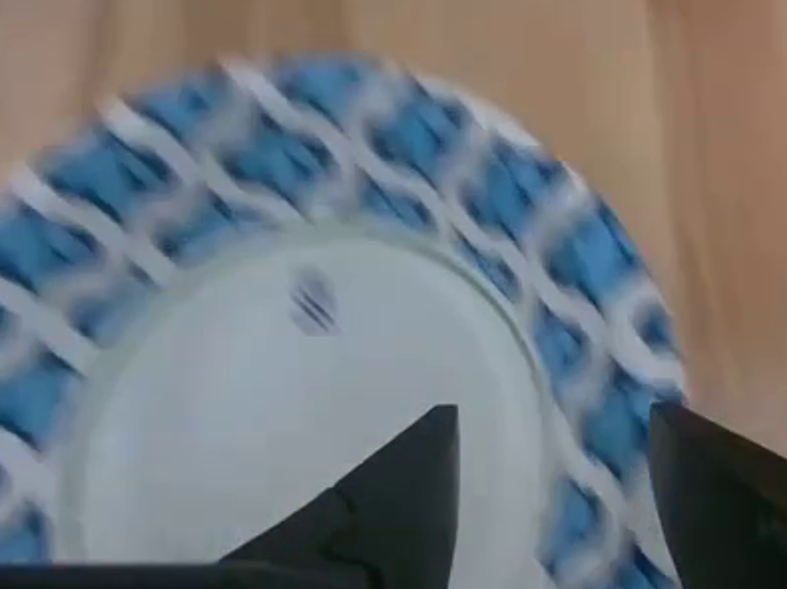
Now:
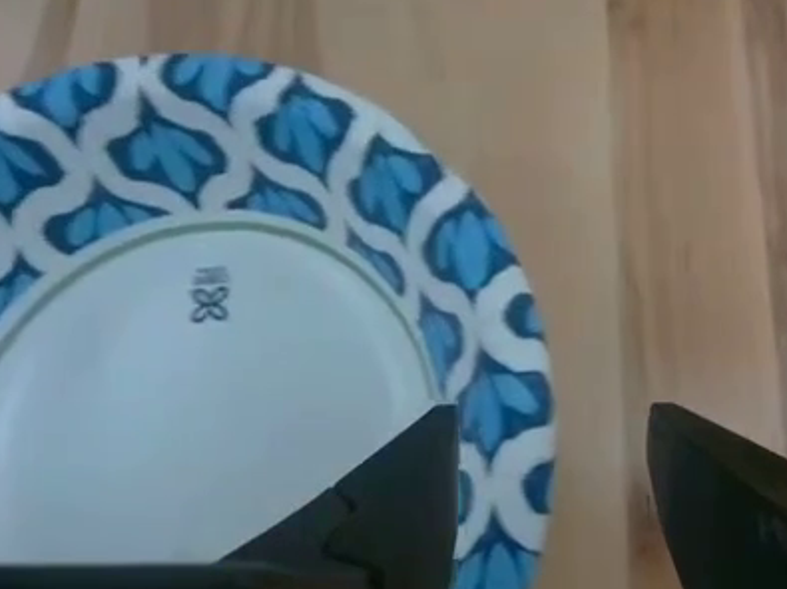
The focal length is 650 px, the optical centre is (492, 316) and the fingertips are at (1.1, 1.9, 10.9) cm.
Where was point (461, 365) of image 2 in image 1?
[579, 368]
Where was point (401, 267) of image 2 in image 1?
[515, 273]
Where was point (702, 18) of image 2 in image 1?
out of view
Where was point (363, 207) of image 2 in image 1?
[477, 213]
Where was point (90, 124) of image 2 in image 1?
[203, 131]
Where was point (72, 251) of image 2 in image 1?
[185, 259]
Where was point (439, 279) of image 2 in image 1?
[558, 284]
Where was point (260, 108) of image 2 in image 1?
[371, 109]
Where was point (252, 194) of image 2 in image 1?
[360, 199]
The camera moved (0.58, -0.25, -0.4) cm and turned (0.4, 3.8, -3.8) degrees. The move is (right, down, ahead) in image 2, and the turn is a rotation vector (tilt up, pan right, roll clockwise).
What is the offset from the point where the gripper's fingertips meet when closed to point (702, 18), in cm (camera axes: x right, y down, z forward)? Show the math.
In image 1: out of view, so can't triangulate
Depth ≈ 20.8 cm
Right of the camera = (x - centre x) × depth / focal length = (702 - 492) × 20.8 / 650 = 6.7 cm
Down from the camera = (y - centre y) × depth / focal length = (18 - 316) × 20.8 / 650 = -9.5 cm
From the fingertips = (right, down, depth) - fingertips = (6.7, -9.5, 20.8) - (1.1, 1.9, 10.9) = (5.6, -11.4, 9.9) cm
Between the fingers? no
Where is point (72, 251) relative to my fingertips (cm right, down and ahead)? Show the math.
In image 1: (185, 259)
Lens distortion: too large to triangulate
Depth ≈ 18.0 cm
Right of the camera ≈ -11.8 cm
Down from the camera ≈ -1.8 cm
From the fingertips = (right, down, depth) - fingertips = (-11.8, -1.8, 18.0) - (1.1, 1.9, 10.9) = (-12.9, -3.7, 7.1) cm
Between the fingers? no
